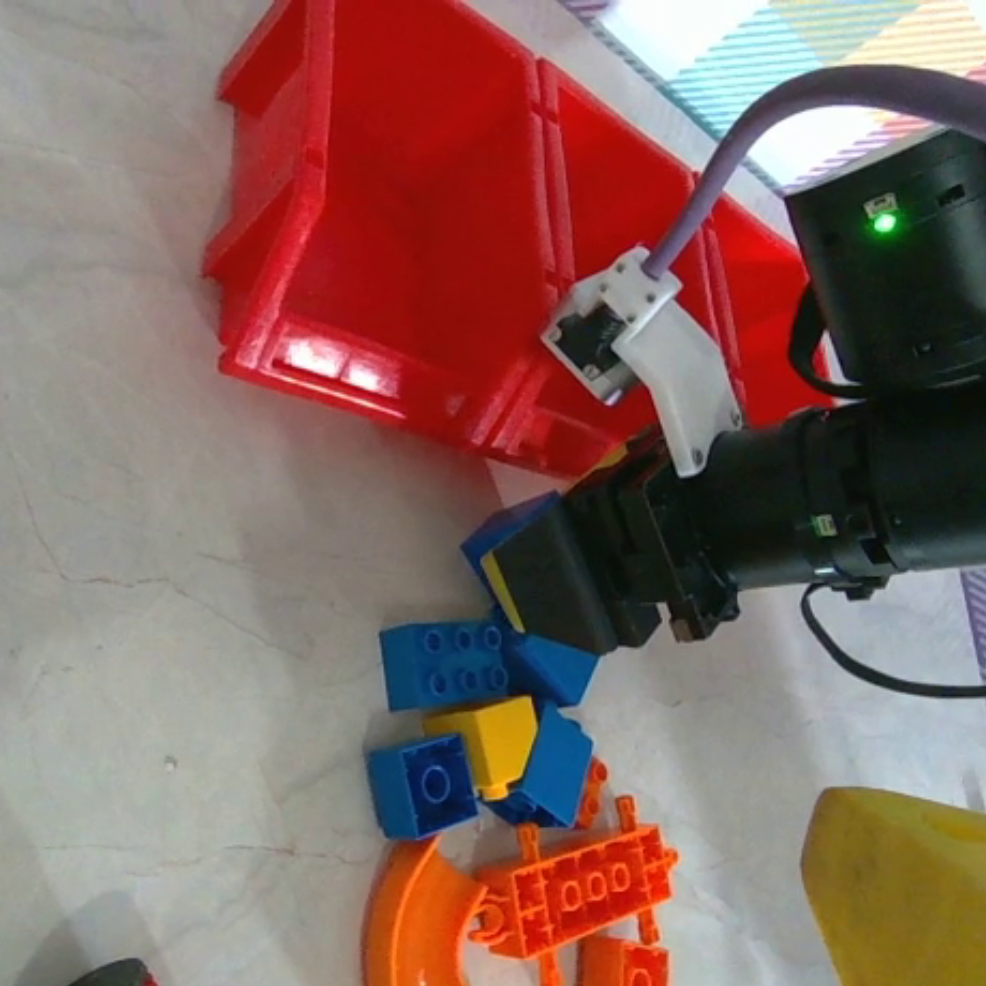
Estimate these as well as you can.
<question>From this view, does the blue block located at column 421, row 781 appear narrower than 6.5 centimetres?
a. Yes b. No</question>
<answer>a. Yes</answer>
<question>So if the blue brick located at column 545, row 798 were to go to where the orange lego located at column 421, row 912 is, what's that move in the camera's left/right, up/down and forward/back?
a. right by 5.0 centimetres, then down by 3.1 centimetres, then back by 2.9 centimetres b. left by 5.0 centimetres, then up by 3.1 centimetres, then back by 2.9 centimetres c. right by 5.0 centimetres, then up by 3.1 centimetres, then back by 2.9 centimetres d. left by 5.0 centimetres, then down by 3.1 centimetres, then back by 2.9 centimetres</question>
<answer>d. left by 5.0 centimetres, then down by 3.1 centimetres, then back by 2.9 centimetres</answer>
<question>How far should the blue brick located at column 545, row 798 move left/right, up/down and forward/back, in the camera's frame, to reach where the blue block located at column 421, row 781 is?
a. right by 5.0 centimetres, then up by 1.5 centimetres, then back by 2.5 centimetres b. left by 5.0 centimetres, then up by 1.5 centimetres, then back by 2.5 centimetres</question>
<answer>b. left by 5.0 centimetres, then up by 1.5 centimetres, then back by 2.5 centimetres</answer>
